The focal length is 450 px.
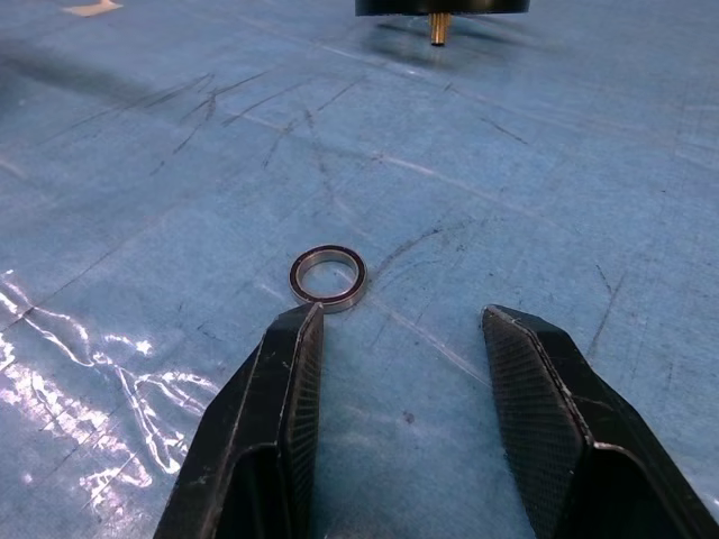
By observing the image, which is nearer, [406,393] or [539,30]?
[406,393]

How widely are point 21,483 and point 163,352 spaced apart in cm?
3.6

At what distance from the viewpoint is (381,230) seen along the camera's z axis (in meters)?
0.134

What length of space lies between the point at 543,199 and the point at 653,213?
0.034 m

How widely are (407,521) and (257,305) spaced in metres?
0.061

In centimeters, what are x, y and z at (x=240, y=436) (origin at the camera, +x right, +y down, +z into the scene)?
(-1.7, 2.4, 6.5)

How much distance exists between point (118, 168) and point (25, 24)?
0.174 m

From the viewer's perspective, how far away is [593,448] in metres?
0.061

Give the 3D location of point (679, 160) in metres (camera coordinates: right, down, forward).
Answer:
(0.117, -0.040, 0.158)

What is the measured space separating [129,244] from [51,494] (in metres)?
0.069

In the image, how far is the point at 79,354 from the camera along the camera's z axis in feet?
0.352

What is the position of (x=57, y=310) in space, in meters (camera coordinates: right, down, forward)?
(-0.078, 0.010, 0.116)

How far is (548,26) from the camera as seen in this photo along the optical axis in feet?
0.816

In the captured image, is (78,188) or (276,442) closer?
(276,442)

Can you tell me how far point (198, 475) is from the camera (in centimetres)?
6.0

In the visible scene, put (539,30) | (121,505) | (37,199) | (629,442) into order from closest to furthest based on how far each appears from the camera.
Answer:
(629,442) < (121,505) < (37,199) < (539,30)

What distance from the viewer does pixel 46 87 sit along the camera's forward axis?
19.9cm

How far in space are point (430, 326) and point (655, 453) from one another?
5.6 centimetres

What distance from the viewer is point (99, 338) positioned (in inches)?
4.34

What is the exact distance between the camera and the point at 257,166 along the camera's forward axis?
0.512ft

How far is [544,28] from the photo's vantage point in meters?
0.246

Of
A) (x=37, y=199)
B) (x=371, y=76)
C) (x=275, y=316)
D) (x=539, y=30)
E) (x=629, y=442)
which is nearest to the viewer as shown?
(x=629, y=442)
